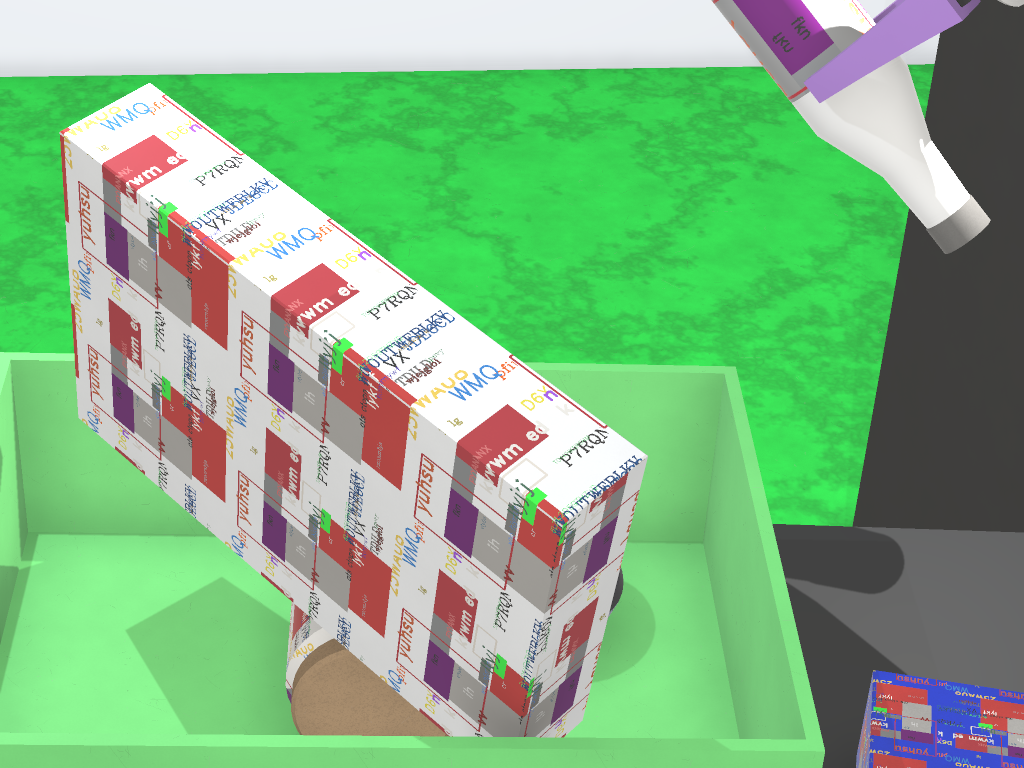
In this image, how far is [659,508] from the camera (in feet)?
3.892

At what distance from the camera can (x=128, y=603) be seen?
113.1 cm

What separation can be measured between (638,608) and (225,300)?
359 millimetres

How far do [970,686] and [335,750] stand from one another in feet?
1.091

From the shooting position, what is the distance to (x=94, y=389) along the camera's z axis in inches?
40.46

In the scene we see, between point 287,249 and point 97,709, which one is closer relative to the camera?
point 287,249

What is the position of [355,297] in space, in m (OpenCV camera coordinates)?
(-0.065, -0.036, 0.867)

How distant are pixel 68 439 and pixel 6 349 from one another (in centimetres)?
158.9

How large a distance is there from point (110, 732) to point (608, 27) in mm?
2522

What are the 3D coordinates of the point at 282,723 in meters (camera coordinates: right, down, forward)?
(-0.117, 0.173, 1.059)

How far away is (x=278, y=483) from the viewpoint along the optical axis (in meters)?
0.944

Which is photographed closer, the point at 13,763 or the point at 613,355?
the point at 13,763

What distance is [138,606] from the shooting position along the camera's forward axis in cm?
112.9

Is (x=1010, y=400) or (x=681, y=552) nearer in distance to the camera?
(x=681, y=552)

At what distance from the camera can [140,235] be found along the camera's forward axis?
0.914 metres

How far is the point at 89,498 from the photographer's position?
45.92 inches

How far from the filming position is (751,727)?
103.2 cm
